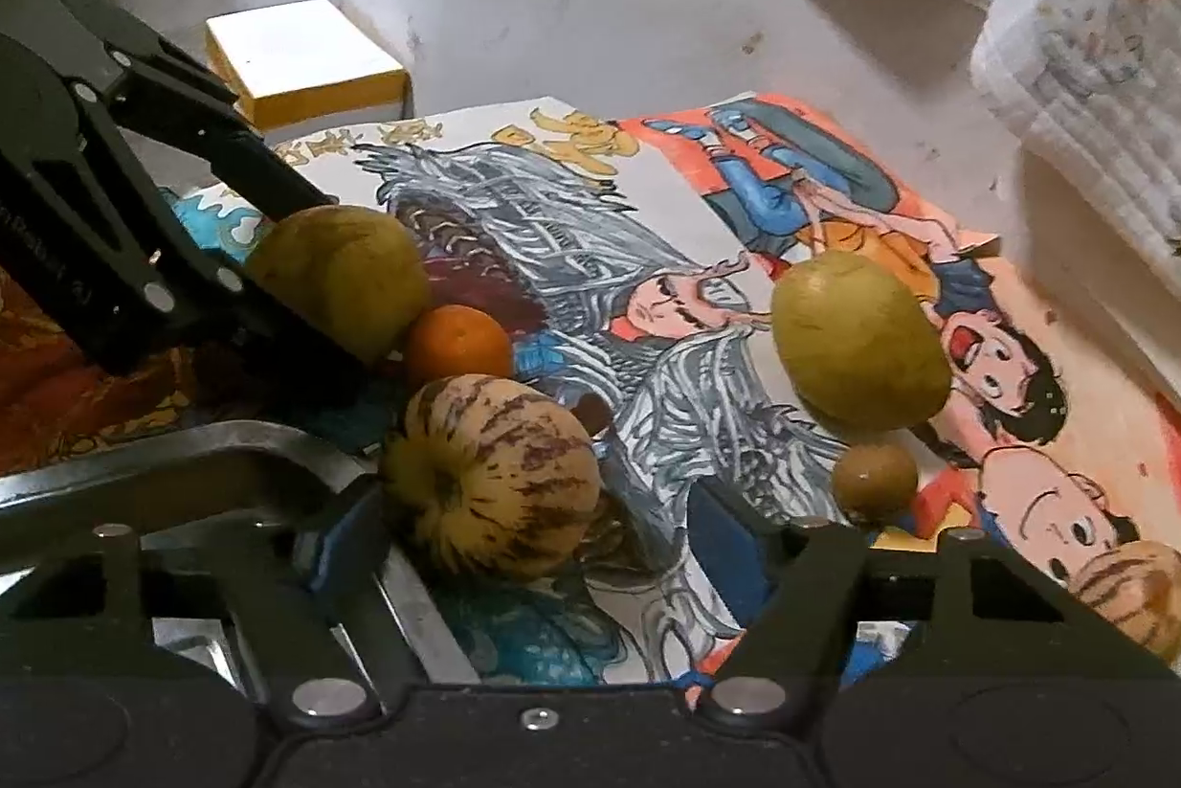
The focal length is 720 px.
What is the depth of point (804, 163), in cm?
36.4
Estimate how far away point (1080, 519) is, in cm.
22.4
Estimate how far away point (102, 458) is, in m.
0.163
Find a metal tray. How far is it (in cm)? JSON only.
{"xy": [53, 492], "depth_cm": 15.0}
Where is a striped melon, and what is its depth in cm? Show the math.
Position in the image: (488, 473)
Edge pixels: (398, 428), (586, 532)
Apparent size = √((586 - 398)² + (532 - 428)²) = 215 px
True size ≈ 4.9 cm
Distance = focal length × true size / apparent size = 720 × 4.9 / 215 = 16.4 cm
